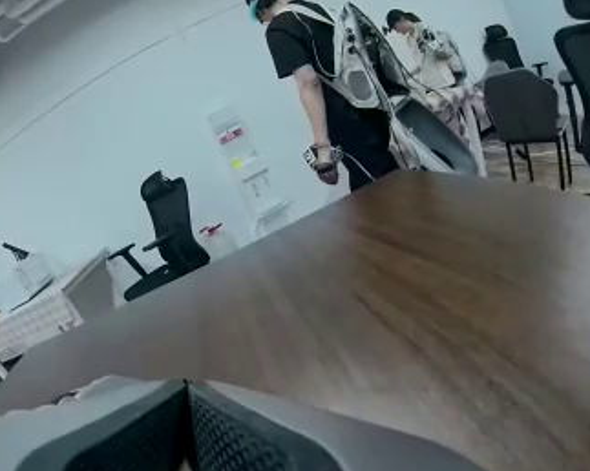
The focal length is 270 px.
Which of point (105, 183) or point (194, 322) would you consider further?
point (105, 183)

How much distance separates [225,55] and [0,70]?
7.020 ft

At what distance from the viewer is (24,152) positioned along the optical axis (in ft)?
5.34

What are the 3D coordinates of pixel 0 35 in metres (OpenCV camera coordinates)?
(-2.077, -1.699, 1.065)

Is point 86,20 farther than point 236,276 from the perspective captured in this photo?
Yes

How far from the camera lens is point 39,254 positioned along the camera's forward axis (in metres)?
1.50

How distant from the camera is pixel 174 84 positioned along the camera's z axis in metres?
1.98

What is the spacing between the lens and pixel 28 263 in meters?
1.33

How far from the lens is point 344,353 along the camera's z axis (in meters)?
0.29

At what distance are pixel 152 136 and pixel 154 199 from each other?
62.8 cm

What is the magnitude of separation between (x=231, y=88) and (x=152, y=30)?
0.86 meters

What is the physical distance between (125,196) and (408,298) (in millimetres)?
2327

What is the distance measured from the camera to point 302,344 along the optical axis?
324 mm

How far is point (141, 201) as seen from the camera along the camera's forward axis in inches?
81.92

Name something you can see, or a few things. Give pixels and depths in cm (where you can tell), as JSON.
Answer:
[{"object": "bare tabletop", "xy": [490, 320]}, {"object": "chair", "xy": [170, 229]}, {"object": "person", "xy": [315, 84], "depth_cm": 107.7}]

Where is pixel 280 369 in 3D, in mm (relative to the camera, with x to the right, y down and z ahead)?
(-10, 149, 296)

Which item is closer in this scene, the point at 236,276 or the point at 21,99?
the point at 236,276

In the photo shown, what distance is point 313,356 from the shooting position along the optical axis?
301 millimetres
